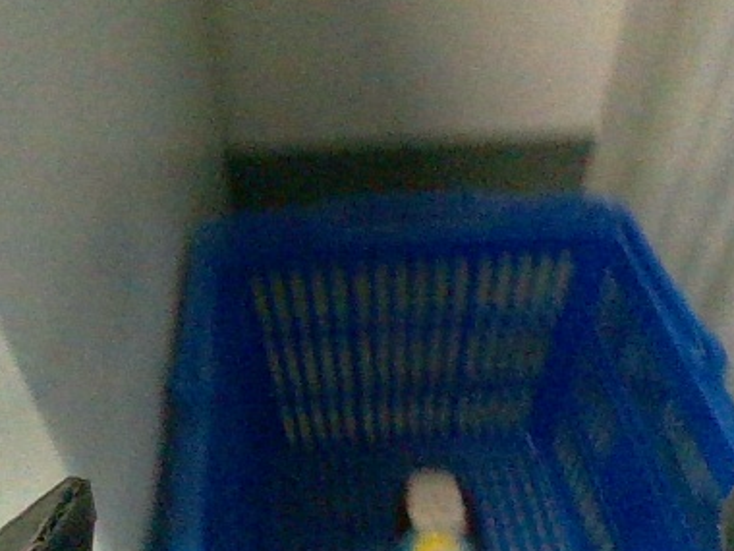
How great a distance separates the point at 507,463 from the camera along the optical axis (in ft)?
2.325

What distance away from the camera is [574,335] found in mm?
648

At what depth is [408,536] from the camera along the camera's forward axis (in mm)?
626

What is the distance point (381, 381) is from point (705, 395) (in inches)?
11.77

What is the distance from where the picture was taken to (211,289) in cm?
52.6

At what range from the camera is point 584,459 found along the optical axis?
0.670 metres

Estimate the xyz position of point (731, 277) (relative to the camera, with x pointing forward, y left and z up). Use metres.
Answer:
(0.610, -0.284, -0.002)

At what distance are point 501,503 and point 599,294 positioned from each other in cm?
21.0

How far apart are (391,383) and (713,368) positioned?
294mm

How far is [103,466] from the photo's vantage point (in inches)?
13.33

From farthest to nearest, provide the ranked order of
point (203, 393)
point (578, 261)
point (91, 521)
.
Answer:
point (578, 261) > point (203, 393) > point (91, 521)

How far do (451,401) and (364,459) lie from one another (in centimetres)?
9.8

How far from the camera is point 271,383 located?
2.204ft

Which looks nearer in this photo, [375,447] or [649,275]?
[649,275]

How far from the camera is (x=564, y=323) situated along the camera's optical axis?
651mm

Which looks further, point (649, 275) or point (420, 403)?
point (420, 403)

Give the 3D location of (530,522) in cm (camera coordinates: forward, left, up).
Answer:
(66.4, -14.3, -21.7)

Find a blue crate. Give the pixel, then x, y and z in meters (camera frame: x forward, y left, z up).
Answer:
(648, 366), at (0.538, -0.195, -0.064)
